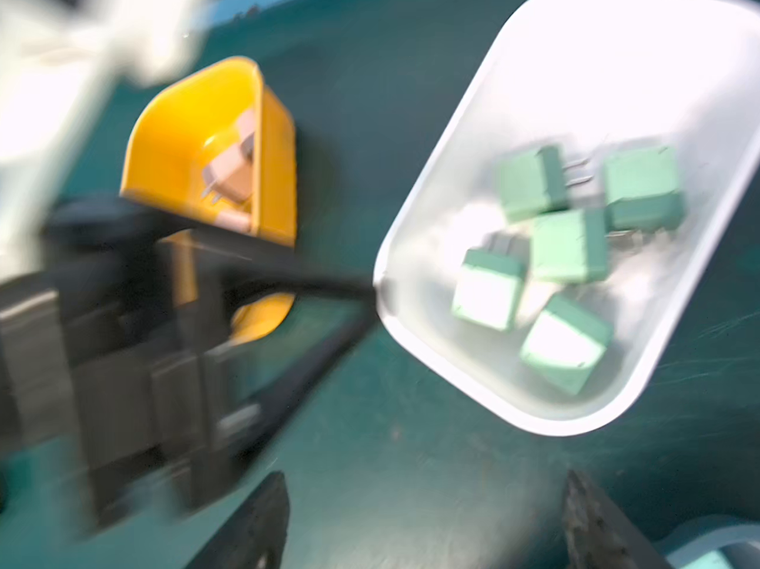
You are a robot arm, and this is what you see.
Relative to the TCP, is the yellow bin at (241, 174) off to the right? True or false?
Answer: false
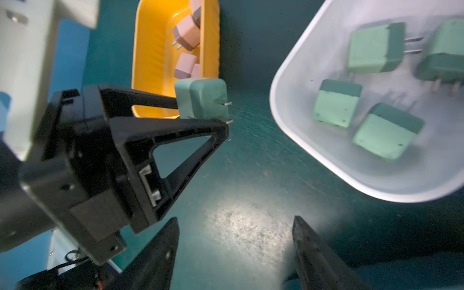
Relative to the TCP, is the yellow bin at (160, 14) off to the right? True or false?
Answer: false
